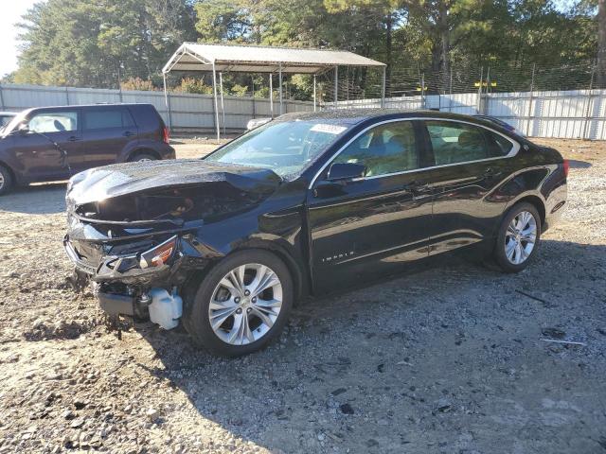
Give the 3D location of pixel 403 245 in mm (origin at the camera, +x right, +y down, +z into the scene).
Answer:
(875, 160, 4242)

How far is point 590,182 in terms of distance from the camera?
10.5 meters

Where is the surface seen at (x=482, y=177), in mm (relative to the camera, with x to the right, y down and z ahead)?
(1750, -485, 4770)

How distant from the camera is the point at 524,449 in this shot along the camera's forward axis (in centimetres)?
263

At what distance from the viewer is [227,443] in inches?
105

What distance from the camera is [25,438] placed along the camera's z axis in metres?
2.64

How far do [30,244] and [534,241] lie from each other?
19.6ft

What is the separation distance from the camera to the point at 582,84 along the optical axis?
2147 cm

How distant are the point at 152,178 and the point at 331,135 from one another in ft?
4.87

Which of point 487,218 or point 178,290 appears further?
point 487,218

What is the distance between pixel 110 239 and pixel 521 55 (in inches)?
1391

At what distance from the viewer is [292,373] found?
334cm

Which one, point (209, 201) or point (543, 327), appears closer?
point (209, 201)

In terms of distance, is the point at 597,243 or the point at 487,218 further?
the point at 597,243

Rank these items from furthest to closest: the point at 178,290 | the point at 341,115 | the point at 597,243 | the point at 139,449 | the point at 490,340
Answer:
the point at 597,243
the point at 341,115
the point at 490,340
the point at 178,290
the point at 139,449

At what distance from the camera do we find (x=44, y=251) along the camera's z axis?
5.76 metres

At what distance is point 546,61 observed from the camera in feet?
104

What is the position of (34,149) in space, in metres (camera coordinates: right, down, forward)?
(-5.40, -1.55, 9.83)

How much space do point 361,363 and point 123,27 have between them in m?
51.4

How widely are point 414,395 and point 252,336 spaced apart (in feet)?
3.85

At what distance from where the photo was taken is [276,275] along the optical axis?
3525 millimetres

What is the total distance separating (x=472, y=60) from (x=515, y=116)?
37.2 ft

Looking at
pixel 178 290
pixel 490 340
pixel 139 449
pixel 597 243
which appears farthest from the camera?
pixel 597 243
